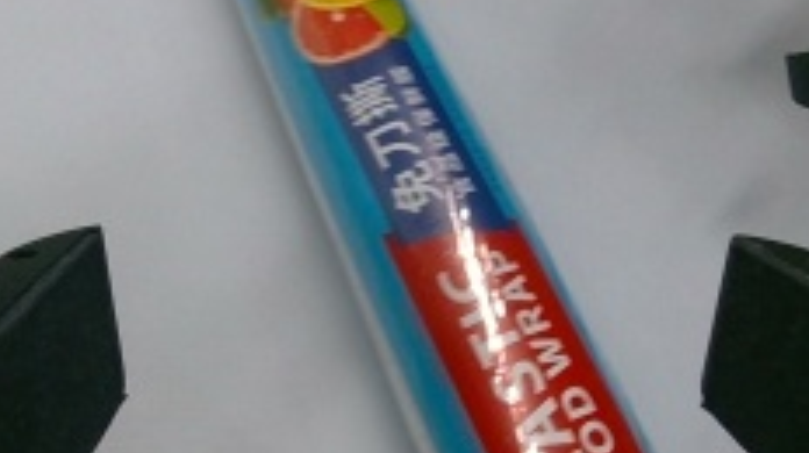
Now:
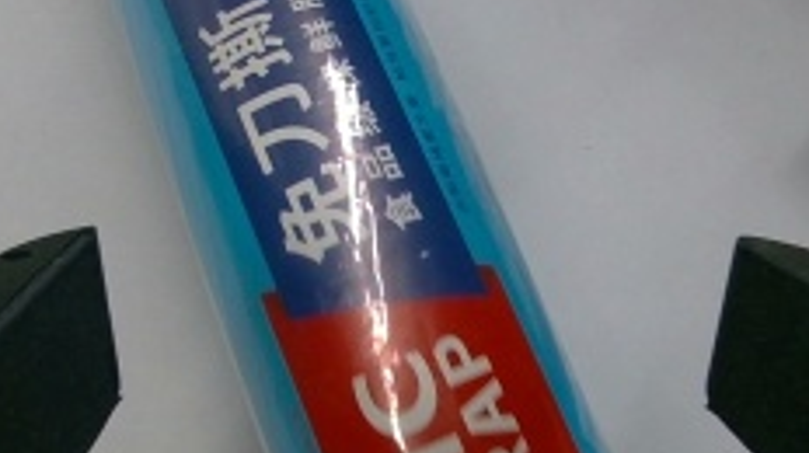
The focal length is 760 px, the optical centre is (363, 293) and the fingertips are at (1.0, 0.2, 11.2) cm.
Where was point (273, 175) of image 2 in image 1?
[388, 169]
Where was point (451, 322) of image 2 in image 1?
[494, 243]
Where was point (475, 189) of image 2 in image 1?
[506, 180]
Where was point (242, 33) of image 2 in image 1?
[368, 94]
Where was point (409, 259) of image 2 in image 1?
[469, 210]
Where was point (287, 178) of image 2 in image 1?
[396, 170]
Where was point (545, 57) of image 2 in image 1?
[547, 129]
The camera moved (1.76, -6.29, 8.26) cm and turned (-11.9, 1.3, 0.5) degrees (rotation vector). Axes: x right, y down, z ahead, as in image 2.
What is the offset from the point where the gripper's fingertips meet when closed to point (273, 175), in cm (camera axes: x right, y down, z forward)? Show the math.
In image 1: (388, 169)
Lens distortion: small
Corrected for the turn = (388, 169) rotated by (11.9, -1.3, -0.5) degrees = (370, -1)
Shift in y = -1 - 175 = -176 px
Pixels from centre = -1 - 293 = -294 px
Depth = (focal length · move down - pixels from centre · move ahead) / shift = (760 · (-6.29) - (-294) · 8.26) / (-176) = (-4780.4 - (-2428.44)) / (-176) = -2351.96 / (-176) = 13.4 cm
Right of the camera = (x - centre x) · depth / focal length = (273 - 363) · 13.4 / 760 = -1.6 cm
Down from the camera = (y - centre y) · depth / focal length = (175 - 293) · 13.4 / 760 = -2.1 cm
From the fingertips = (right, down, depth) - fingertips = (-1.6, -2.1, 13.4) - (1.0, 0.2, 11.2) = (-2.6, -2.3, 2.2) cm
Would the fingertips close on that exact spot? no
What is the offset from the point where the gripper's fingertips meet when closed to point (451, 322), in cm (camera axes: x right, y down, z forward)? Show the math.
In image 1: (494, 243)
Lens distortion: small
Corrected for the turn = (494, 243) rotated by (11.9, -1.3, -0.5) degrees = (480, 79)
Shift in y = 79 - 322 = -243 px
Pixels from centre = 79 - 293 = -214 px
Depth = (focal length · move down - pixels from centre · move ahead) / shift = (760 · (-6.29) - (-214) · 8.26) / (-243) = (-4780.4 - (-1767.64)) / (-243) = -3012.76 / (-243) = 12.4 cm
Right of the camera = (x - centre x) · depth / focal length = (451 - 363) · 12.4 / 760 = 1.4 cm
Down from the camera = (y - centre y) · depth / focal length = (322 - 293) · 12.4 / 760 = 0.5 cm
From the fingertips = (right, down, depth) - fingertips = (1.4, 0.5, 12.4) - (1.0, 0.2, 11.2) = (0.4, 0.3, 1.2) cm
Would the fingertips close on that exact spot? maybe
